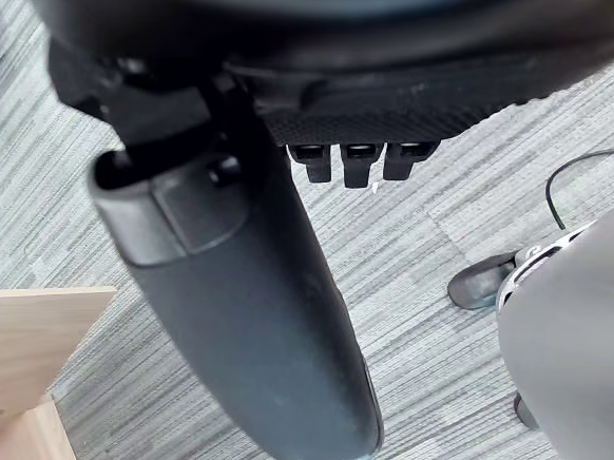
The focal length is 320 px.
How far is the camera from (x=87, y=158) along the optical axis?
882mm

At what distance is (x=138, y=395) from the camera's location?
732 millimetres

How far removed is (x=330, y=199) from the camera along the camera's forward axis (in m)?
0.649

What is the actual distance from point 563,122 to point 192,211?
0.684m

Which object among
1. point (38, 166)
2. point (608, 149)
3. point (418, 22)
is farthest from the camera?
point (38, 166)

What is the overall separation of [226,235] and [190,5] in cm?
3.1

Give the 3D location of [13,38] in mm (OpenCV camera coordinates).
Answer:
(-985, -642, 1082)

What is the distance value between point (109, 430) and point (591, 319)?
0.955 meters

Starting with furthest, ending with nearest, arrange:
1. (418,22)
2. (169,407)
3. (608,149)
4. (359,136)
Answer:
(169,407) → (608,149) → (359,136) → (418,22)

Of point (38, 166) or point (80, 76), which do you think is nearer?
point (80, 76)

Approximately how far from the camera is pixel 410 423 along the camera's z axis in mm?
551

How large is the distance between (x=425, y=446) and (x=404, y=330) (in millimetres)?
200

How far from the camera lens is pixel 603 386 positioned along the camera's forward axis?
13.5 centimetres

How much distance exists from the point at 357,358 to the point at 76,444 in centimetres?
103.4

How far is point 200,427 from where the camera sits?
0.673 m

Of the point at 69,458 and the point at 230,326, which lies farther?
the point at 69,458

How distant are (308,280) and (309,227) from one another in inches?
0.46

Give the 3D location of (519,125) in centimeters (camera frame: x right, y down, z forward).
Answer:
(36.9, -18.2, 55.6)

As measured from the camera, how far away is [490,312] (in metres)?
0.534

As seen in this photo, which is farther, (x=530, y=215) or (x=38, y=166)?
(x=38, y=166)

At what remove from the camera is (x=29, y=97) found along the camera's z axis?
1.001 m

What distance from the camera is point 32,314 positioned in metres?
0.618

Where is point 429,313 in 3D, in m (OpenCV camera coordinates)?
(0.221, 0.151, 0.563)
